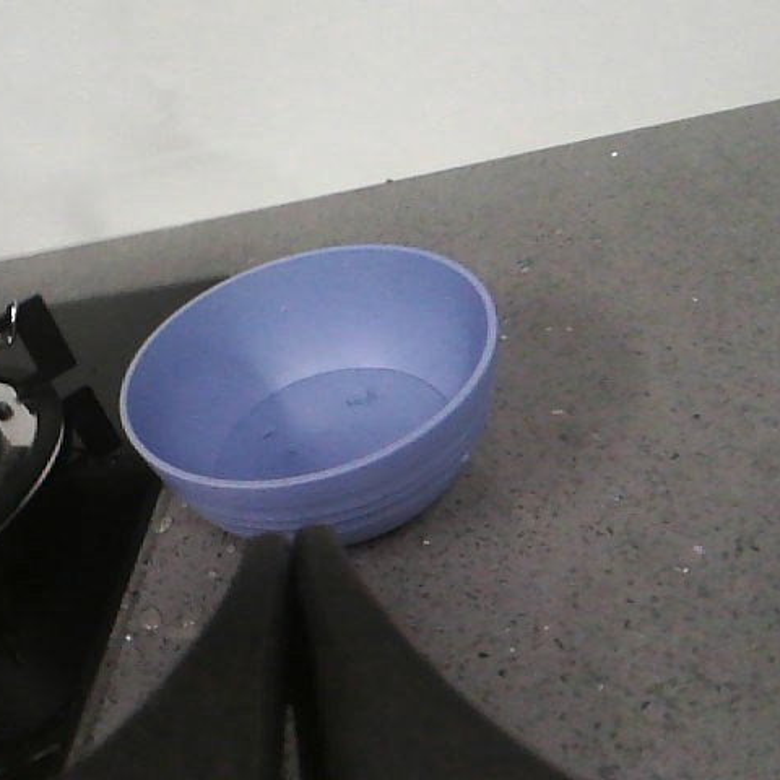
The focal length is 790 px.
**Please estimate the fingertips' distance from the light blue bowl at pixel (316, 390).**
approximately 25.8 centimetres

